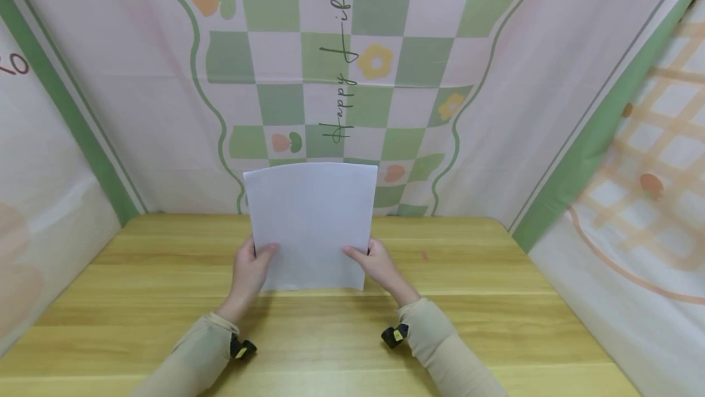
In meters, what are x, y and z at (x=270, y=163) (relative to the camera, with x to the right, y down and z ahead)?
(-0.185, -0.087, 0.592)

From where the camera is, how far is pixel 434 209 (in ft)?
2.497

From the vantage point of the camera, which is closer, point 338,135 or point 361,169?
point 361,169

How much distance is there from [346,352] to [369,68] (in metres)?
0.539

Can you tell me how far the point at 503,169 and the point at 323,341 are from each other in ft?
1.879

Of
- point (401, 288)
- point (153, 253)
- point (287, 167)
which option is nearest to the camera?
point (287, 167)

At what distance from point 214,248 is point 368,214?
38.3 cm

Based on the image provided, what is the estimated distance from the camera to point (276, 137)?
21.73 inches

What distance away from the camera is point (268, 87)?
48.2cm

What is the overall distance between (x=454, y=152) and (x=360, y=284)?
1.300ft

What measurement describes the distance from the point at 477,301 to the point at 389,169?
0.358 metres

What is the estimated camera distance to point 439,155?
2.062ft

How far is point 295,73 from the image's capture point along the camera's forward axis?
0.473m

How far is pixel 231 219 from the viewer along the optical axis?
69.2cm

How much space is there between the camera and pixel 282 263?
0.490 metres

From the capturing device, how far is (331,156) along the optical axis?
0.603m

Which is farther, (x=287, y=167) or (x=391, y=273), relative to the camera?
(x=391, y=273)

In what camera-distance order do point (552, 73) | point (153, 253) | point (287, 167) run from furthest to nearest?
point (153, 253), point (552, 73), point (287, 167)

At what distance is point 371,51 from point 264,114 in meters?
0.233

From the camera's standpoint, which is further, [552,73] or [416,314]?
[552,73]

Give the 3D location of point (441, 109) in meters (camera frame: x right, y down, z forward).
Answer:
(0.175, -0.197, 0.535)

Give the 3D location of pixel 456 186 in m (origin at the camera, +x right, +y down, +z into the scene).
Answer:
(0.269, -0.035, 0.702)

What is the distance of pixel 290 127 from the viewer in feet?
1.777
